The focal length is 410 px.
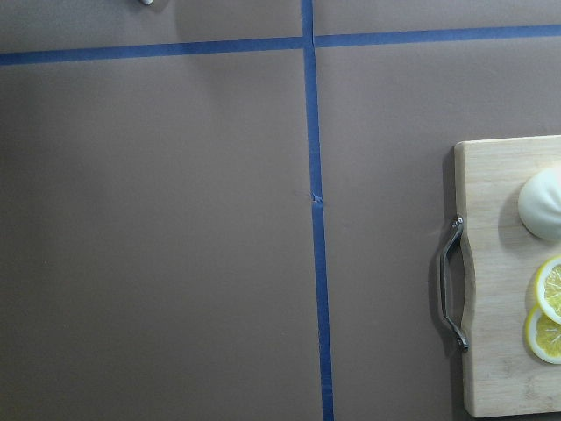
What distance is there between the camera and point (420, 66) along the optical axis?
349 millimetres

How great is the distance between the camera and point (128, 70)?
1.128ft

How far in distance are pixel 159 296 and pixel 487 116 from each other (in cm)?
32.5

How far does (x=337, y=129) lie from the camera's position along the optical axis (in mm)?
350

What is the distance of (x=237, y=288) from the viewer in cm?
35.6

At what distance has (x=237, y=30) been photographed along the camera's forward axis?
344mm

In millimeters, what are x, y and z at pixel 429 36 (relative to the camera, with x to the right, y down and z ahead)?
(127, -151, 348)

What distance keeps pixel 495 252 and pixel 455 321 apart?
71 mm

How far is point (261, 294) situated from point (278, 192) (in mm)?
90

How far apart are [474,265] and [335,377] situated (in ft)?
0.509

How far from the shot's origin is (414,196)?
0.355 m

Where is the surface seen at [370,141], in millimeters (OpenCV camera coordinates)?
(77, -61, 351)

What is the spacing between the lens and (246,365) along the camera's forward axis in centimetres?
36.0

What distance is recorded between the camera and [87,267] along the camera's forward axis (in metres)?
0.352

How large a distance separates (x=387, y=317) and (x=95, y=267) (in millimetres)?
258

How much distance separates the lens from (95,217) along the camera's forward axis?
350 millimetres

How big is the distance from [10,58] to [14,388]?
0.285m

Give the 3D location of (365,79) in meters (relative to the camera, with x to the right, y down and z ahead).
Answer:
(0.072, -0.114, 0.348)
